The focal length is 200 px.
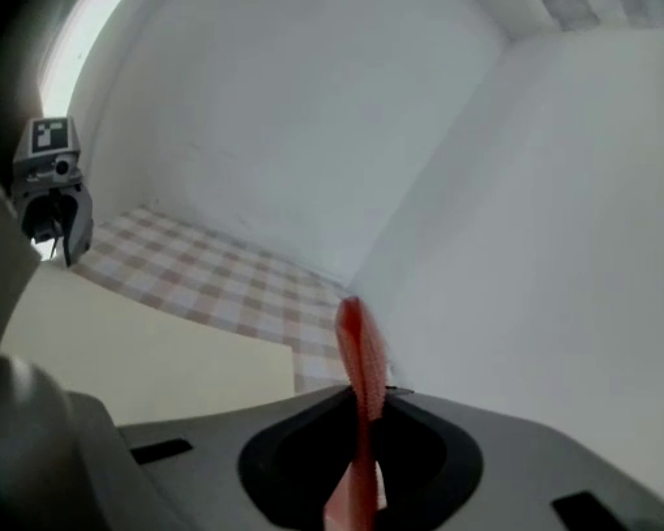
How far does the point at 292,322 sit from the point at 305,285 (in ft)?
0.482

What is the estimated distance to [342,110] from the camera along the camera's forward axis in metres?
0.458

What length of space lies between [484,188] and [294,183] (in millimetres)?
465

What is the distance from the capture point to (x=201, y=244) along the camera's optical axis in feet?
1.396

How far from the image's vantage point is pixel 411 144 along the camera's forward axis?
1.678 feet

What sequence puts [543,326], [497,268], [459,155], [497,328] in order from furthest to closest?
[459,155] → [497,268] → [497,328] → [543,326]

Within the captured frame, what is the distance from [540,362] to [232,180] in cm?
72.1

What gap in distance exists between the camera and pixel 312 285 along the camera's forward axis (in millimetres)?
504

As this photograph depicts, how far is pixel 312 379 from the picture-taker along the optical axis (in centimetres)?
26.4

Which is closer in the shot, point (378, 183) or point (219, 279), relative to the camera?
point (219, 279)

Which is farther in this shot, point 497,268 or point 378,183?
point 378,183

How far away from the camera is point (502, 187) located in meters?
0.283

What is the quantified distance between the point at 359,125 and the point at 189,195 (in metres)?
0.490

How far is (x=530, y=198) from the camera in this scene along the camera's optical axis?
0.226 meters

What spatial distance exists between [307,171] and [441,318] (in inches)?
19.27

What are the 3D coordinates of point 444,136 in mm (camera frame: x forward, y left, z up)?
(504, -333, 418)

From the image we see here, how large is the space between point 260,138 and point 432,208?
18.67 inches

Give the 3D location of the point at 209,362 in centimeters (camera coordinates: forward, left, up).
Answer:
(16.6, 12.2, -8.9)

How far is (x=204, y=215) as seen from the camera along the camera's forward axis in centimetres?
51.6

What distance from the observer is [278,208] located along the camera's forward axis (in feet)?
1.802

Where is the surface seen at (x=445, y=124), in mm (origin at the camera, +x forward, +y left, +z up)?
(483, -329, 449)

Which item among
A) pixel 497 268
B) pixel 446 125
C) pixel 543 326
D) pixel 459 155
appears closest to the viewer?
pixel 543 326

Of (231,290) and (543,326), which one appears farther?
(231,290)
